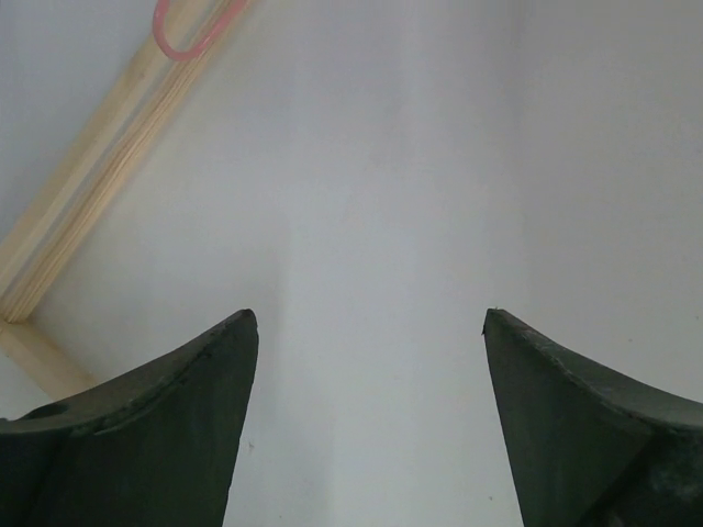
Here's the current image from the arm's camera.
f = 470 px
Tell me whether the metal hook at (180, 55) is left or right of the end effector.
left

Along the approach axis, how far is the metal hook at (180, 55) ahead of the jaws (m)?
0.22

